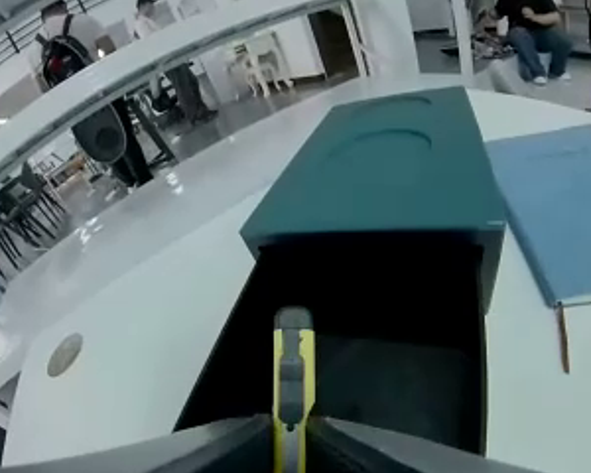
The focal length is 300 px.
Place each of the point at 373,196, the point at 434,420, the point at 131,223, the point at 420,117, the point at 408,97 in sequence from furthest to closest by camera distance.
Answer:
the point at 131,223, the point at 408,97, the point at 420,117, the point at 373,196, the point at 434,420

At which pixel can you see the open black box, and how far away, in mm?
(418, 353), 157 mm

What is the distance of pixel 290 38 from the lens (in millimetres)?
3204

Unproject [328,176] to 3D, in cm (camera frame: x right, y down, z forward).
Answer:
(2.3, -4.3, 21.2)

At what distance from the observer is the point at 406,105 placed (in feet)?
0.91

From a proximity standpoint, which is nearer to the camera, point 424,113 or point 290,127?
point 424,113

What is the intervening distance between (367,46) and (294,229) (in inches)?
61.39

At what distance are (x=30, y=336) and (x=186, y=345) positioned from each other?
0.67m

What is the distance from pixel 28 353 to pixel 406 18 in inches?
72.08

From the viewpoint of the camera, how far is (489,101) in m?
0.39

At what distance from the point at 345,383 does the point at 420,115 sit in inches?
8.98

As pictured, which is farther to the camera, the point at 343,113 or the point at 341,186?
the point at 343,113

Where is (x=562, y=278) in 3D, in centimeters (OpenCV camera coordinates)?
(16.8, 2.2, 15.0)

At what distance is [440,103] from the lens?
258mm

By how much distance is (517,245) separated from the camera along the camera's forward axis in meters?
0.19

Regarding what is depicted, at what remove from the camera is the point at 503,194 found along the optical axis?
0.732 feet

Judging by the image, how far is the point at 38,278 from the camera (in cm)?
81.7

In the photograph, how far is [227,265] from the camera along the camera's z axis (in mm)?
293
